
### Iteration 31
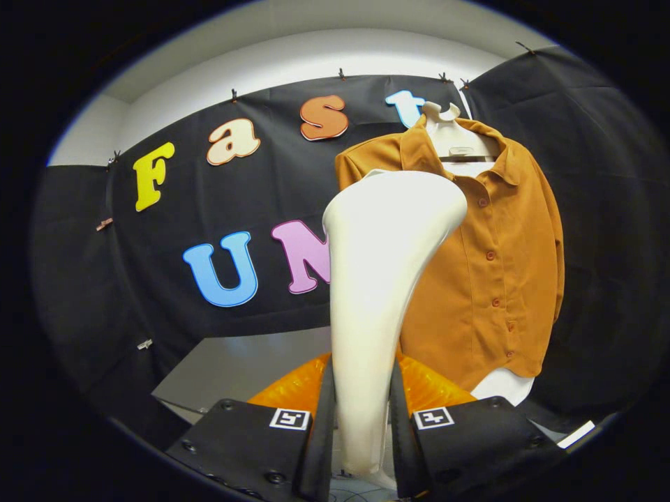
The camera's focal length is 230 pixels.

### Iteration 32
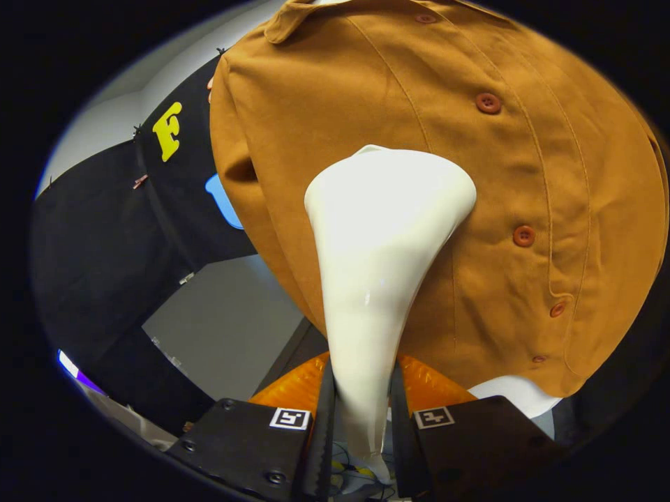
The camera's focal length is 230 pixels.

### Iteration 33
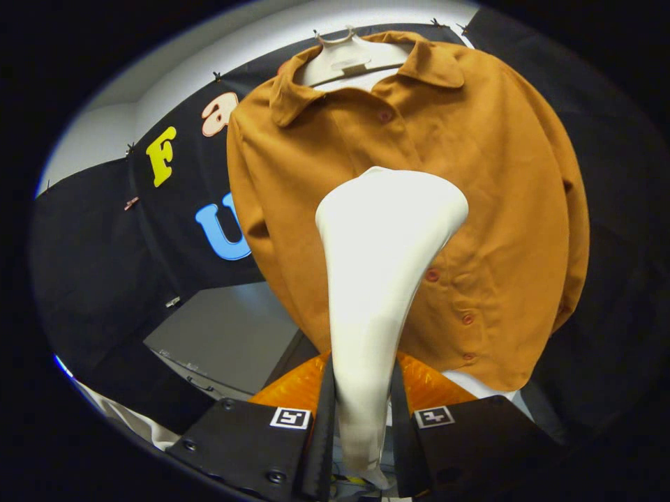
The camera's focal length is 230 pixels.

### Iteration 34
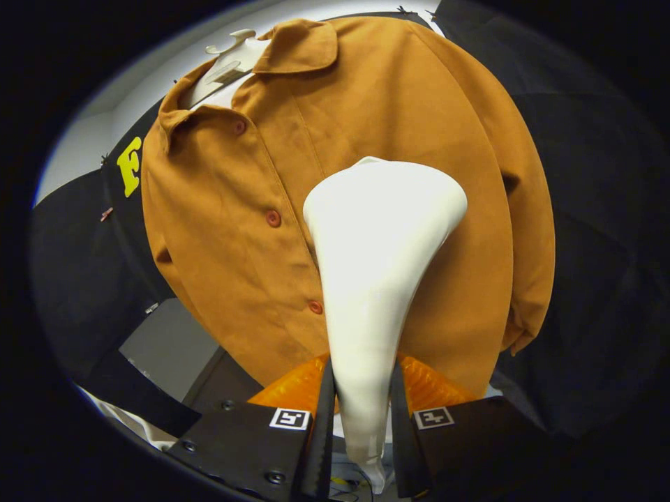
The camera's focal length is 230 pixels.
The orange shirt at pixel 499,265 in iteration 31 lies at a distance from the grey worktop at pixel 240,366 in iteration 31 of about 50.7 cm.
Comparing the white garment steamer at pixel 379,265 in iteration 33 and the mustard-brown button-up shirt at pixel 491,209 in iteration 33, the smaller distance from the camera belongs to the white garment steamer.
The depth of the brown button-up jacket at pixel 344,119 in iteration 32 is 12.0 cm.
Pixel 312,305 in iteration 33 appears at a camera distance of 24.8 cm.
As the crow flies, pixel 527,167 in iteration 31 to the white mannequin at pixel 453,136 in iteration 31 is 13.7 cm.
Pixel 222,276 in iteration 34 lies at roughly 21.6 cm from the camera.
